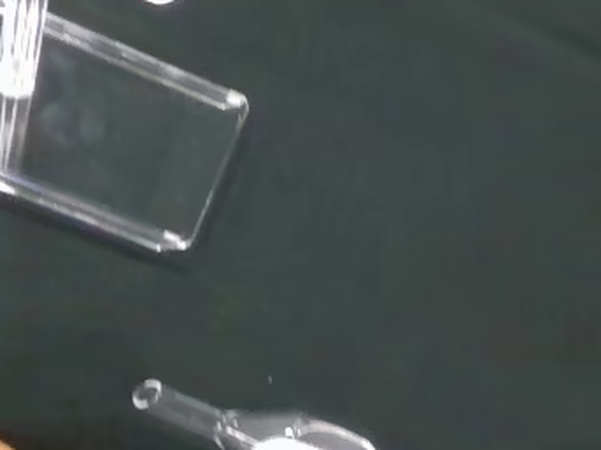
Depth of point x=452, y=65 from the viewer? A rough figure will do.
23 inches
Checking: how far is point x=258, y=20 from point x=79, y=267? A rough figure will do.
7 inches
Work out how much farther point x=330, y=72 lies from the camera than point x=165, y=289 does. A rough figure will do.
4 inches
